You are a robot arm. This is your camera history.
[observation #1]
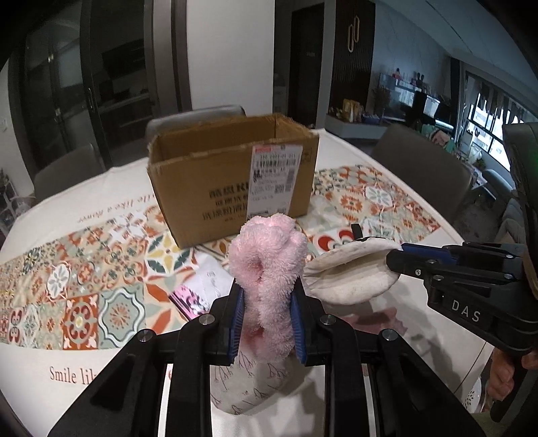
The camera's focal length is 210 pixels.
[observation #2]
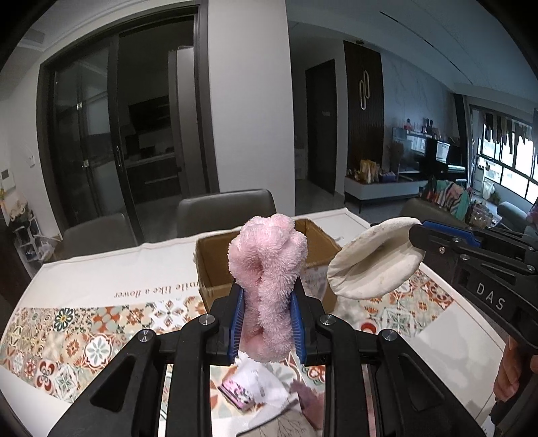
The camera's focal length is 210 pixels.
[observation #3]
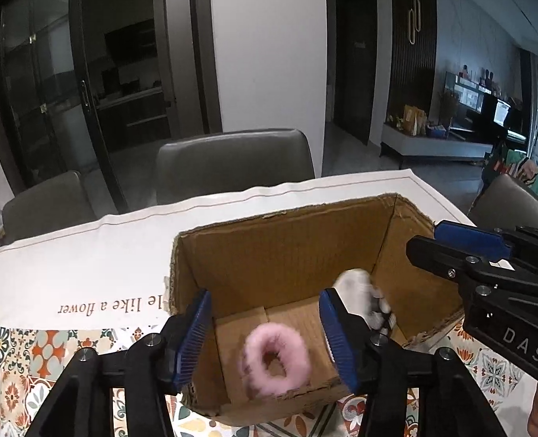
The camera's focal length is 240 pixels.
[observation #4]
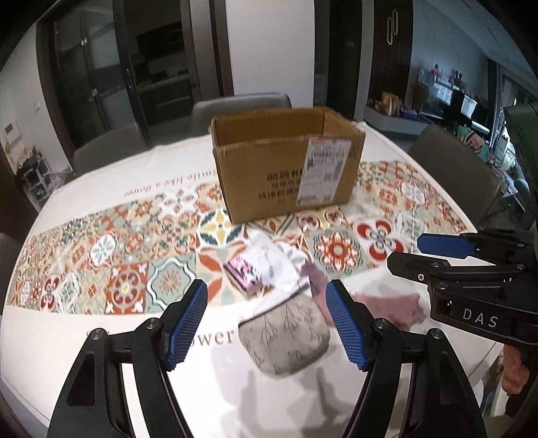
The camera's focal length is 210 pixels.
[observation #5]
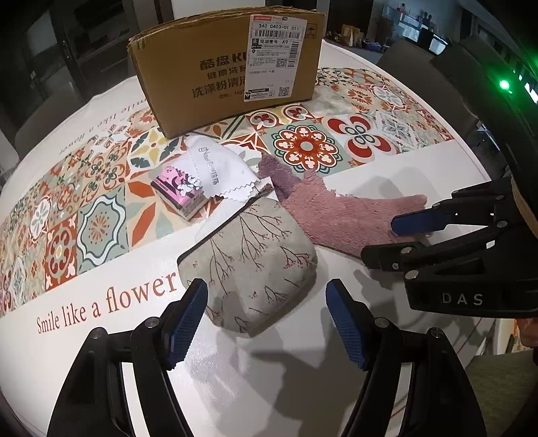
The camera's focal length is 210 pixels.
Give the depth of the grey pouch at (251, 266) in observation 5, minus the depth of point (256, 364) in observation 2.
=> -13.0 cm
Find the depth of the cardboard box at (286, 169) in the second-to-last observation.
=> 29.6 cm
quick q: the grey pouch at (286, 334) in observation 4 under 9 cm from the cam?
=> no
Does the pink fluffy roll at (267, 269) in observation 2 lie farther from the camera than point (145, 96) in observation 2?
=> no
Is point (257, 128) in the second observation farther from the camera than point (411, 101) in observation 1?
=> no
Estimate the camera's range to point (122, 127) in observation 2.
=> 261.6 cm
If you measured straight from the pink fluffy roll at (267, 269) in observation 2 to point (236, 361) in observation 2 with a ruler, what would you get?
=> 30.2 cm
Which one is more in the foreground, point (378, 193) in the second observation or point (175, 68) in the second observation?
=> point (175, 68) in the second observation
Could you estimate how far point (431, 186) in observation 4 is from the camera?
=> 43.1 cm
